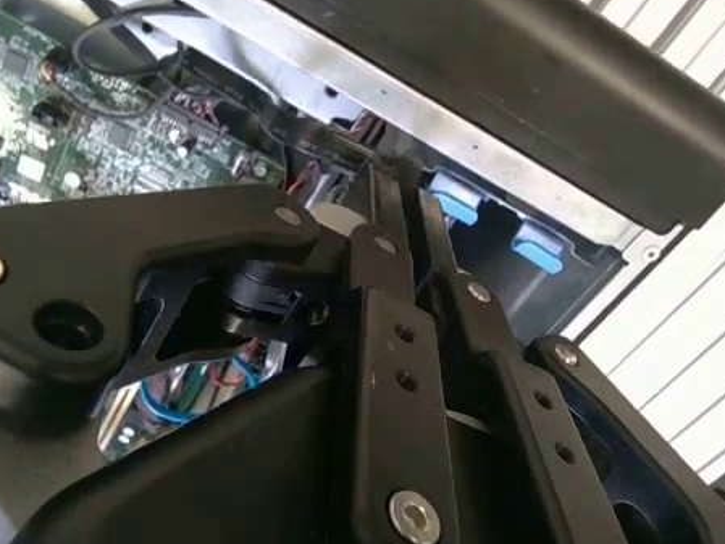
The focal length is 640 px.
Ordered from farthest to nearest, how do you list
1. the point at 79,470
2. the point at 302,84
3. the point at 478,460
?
the point at 302,84 → the point at 478,460 → the point at 79,470

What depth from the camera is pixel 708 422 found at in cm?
44.0

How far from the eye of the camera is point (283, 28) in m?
0.154

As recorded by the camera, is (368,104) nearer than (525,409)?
No

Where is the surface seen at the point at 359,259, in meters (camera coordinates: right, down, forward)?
(-0.001, -0.002, 0.114)

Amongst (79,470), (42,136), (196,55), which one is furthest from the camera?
(42,136)

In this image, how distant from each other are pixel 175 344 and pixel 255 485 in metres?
0.044

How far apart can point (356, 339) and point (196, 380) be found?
293 millimetres

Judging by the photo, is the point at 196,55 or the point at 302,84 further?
the point at 196,55

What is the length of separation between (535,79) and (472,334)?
0.254ft

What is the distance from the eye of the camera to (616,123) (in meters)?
0.161

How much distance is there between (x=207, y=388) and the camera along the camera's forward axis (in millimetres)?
362

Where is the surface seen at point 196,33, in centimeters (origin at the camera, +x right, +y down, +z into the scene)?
(-6.0, -8.6, 22.5)

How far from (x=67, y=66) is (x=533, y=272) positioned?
23.9 centimetres

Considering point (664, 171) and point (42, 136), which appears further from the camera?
point (42, 136)

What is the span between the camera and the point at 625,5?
29.4cm

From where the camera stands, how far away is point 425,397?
0.086 metres

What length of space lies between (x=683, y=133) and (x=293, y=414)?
0.442ft

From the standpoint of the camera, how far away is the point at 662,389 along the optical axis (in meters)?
0.425

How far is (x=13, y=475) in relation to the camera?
65 millimetres

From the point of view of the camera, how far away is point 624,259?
7.26 inches

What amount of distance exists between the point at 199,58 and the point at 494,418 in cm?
26.7

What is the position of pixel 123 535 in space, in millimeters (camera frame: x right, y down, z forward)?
(-22, 24, 60)
